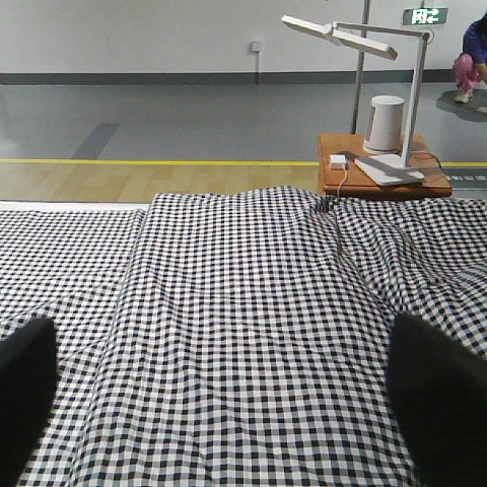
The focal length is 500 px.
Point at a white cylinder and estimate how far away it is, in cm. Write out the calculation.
Location: (388, 124)
Edge pixels: (381, 151), (386, 95)
Size in the image = sqrt((386 - 381)^2 + (151 - 95)^2) = 56 px
True size ≈ 19.7 cm
Depth = focal length * true size / size in the image = 500 * 19.7 / 56 = 175.9 cm
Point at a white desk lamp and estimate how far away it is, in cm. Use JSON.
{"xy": [355, 40], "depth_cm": 133.6}
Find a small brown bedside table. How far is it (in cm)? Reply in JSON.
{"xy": [361, 181], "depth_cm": 165.2}
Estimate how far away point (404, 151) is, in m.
1.68
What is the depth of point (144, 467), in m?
0.69
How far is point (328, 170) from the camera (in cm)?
173.0
